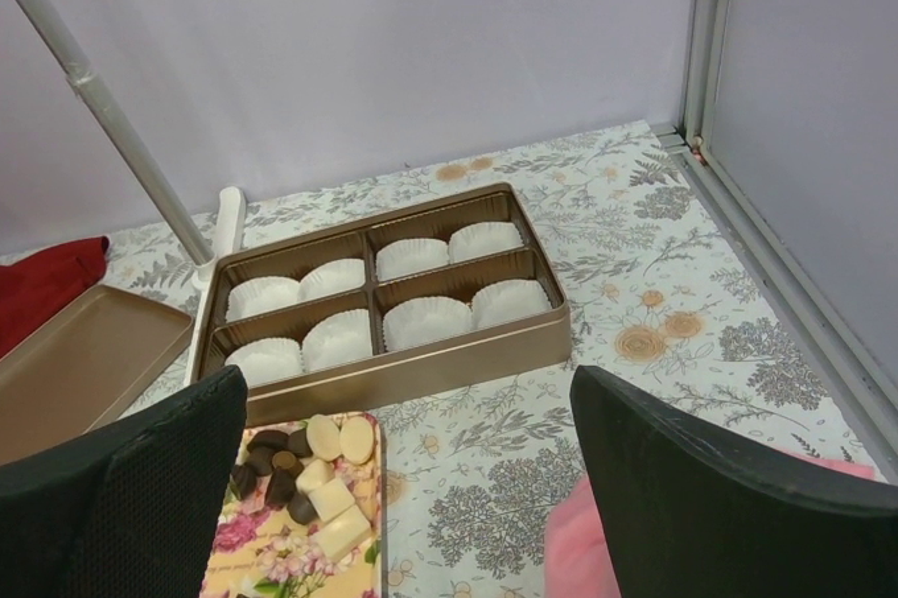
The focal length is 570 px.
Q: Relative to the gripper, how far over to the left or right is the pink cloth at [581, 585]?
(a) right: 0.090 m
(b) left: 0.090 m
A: (a) right: 0.090 m
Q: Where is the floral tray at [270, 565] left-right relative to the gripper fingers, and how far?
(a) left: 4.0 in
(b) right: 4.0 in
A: (a) left: 4.0 in
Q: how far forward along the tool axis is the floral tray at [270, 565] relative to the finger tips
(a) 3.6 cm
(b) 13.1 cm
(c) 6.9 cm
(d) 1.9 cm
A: (a) 3.6 cm
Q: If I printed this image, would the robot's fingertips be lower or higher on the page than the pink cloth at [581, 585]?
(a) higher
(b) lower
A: (a) higher
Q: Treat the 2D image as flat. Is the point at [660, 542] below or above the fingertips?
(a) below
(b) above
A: (a) below
